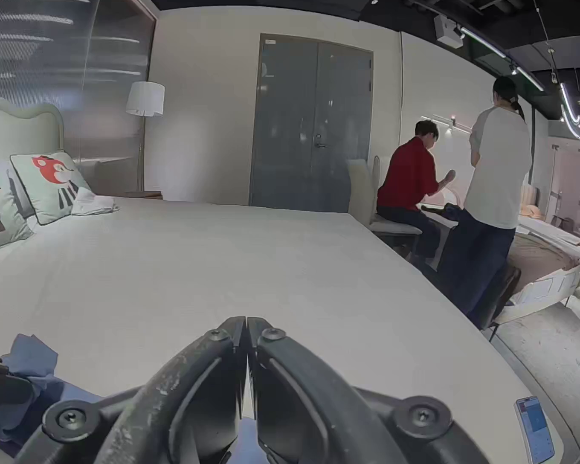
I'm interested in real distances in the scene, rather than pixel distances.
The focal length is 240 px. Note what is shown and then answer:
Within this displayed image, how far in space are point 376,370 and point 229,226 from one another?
2.456 ft

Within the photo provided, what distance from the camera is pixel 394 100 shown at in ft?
8.751

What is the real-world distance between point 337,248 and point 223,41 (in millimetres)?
2813

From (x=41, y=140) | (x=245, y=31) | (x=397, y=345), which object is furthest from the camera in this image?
(x=245, y=31)

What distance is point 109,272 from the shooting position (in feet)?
1.568

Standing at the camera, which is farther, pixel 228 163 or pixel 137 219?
pixel 228 163

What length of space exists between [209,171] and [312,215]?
1.860 m

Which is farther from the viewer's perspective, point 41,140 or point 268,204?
point 268,204

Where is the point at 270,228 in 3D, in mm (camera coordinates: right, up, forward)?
(-79, 15, 991)

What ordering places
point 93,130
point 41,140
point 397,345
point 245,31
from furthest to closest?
point 245,31, point 93,130, point 41,140, point 397,345

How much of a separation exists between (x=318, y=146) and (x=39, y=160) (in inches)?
105.05

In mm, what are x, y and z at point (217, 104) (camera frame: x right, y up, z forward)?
(-791, 1470, 2444)

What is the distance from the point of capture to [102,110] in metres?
1.532

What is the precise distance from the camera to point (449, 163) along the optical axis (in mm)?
2977

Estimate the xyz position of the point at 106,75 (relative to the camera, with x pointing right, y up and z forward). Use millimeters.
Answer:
(-1611, 1445, 1446)

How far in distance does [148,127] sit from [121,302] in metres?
2.770

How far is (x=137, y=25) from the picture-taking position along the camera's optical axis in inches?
64.82

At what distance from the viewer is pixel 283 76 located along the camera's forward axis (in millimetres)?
2448

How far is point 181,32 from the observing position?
2.069m

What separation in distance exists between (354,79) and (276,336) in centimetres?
320.5

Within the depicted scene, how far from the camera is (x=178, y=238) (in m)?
0.760

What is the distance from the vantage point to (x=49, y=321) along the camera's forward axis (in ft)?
0.894

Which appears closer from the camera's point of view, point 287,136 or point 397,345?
point 397,345
